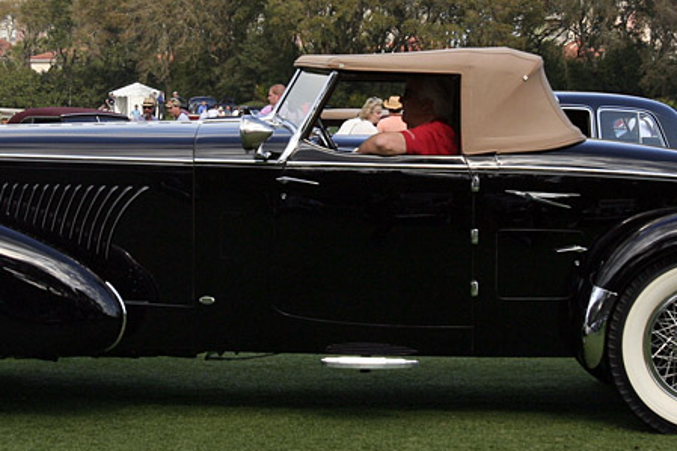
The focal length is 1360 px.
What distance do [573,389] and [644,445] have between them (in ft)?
4.07

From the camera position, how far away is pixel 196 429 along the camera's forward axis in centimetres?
590

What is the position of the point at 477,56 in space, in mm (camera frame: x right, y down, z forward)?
(625, -761, 6100)

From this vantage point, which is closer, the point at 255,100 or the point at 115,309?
the point at 115,309

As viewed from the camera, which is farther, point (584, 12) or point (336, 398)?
point (584, 12)

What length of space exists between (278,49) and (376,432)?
2698 inches

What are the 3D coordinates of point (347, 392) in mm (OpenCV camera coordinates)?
(43, 826, 6827)

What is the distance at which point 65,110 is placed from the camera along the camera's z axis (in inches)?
830

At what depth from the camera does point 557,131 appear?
6069 millimetres

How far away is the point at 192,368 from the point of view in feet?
24.3

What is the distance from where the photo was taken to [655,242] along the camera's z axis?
5.75 metres

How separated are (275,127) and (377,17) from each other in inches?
2509

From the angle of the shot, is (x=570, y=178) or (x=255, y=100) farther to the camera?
(x=255, y=100)

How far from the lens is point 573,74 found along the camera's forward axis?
78833mm

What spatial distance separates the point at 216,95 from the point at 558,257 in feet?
240

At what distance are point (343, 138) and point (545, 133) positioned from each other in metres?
1.23

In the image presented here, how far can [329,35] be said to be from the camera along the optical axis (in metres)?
69.8

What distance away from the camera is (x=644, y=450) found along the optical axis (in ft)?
18.5

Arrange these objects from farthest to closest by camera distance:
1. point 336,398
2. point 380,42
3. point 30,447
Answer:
point 380,42
point 336,398
point 30,447

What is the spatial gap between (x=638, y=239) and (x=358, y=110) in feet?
7.21

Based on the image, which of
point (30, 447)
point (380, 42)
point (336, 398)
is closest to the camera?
point (30, 447)

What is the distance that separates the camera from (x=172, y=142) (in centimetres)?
600

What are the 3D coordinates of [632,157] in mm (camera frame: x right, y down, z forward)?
(1301, -303, 6044)
